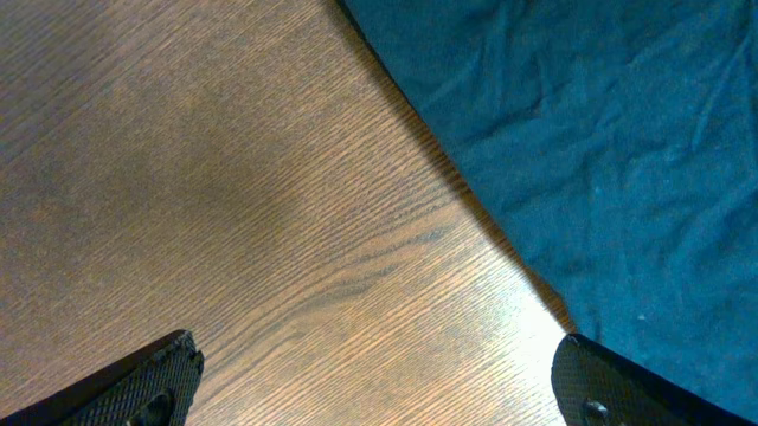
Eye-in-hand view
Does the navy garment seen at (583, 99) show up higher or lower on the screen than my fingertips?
higher
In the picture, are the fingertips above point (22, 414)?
yes
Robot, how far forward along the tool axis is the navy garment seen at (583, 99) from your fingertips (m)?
roughly 0.120 meters
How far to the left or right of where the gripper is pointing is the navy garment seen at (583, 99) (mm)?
100 millimeters to the right
